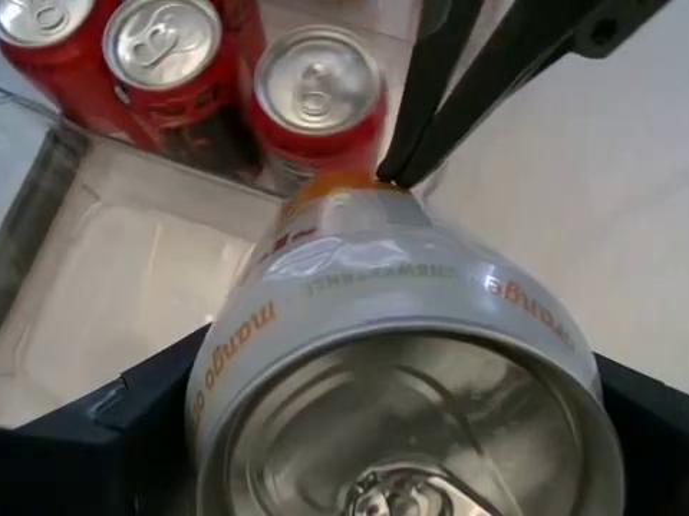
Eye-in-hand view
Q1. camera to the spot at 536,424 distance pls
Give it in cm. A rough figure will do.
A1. 7 centimetres

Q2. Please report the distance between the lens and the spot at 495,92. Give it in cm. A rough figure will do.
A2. 12 centimetres

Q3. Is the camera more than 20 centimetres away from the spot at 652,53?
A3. yes

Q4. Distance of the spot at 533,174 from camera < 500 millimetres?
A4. yes

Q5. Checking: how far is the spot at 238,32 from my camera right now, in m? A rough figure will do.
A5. 0.26 metres

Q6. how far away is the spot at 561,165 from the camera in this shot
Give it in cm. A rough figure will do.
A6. 34 centimetres

